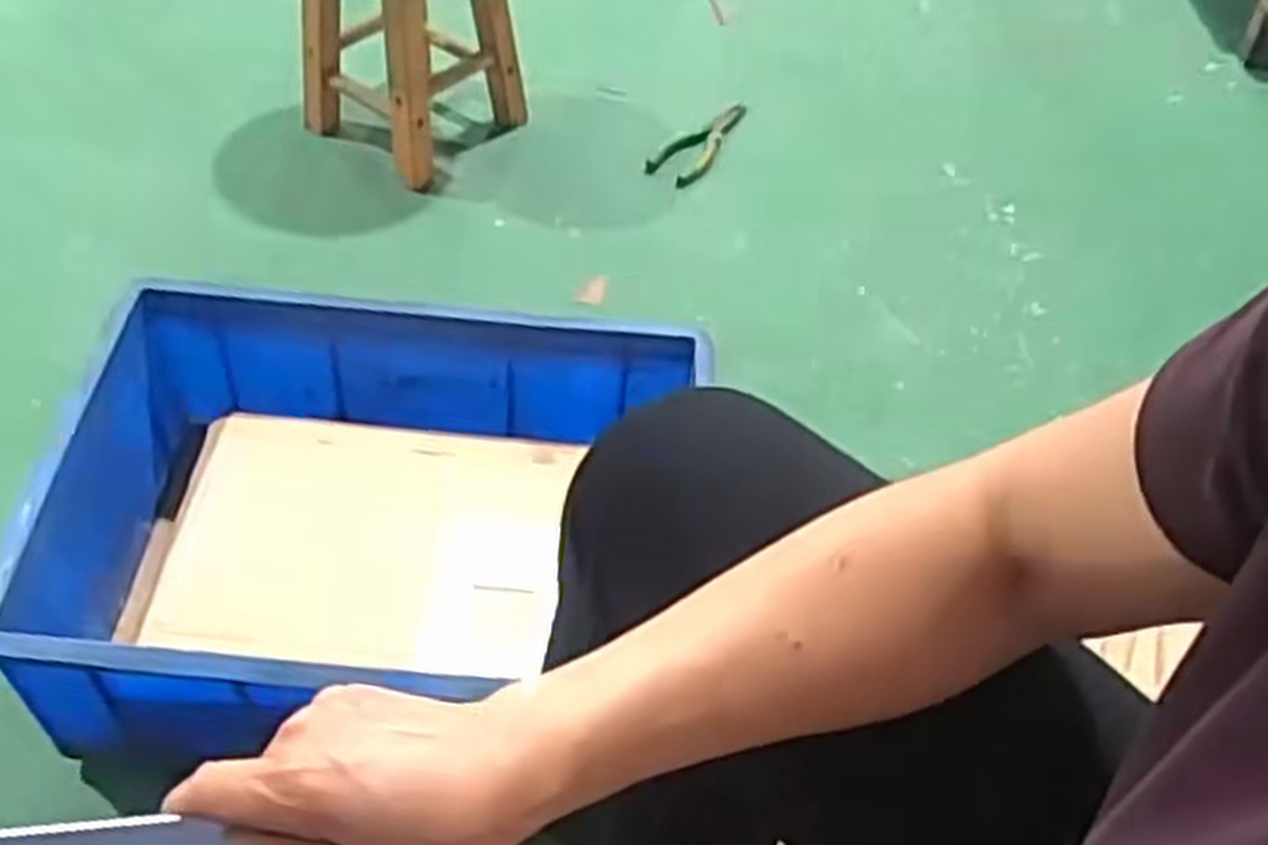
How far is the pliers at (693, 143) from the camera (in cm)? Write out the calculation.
Edge pixels: (647, 176), (747, 106)
Physical span across the view ~ 15.9 cm
Span in the image = sqrt((747 - 647)**2 + (176 - 106)**2) = 122 px
Focal length ~ 1180 px
Distance from the camera = focal length * physical span / span in the image = 1180 * 15.9 / 122 = 153.8 cm
